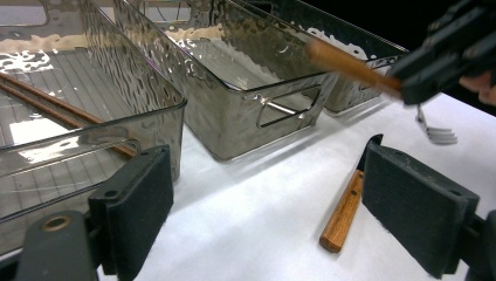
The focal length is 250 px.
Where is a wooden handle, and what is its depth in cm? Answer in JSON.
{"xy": [332, 237], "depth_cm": 18.6}
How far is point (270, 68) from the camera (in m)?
0.357
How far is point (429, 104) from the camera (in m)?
0.432
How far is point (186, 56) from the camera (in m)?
0.214
